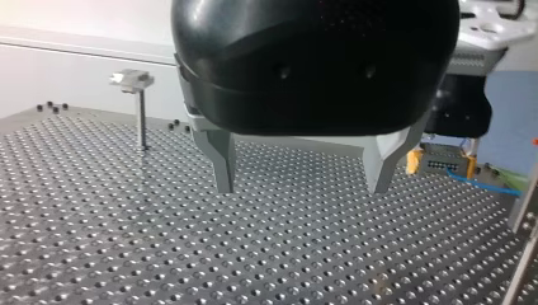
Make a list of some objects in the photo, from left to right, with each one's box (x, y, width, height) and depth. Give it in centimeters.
silver metal post: [136, 90, 11, 60], 53.9 cm
silver metal post: [467, 139, 13, 17], 39.0 cm

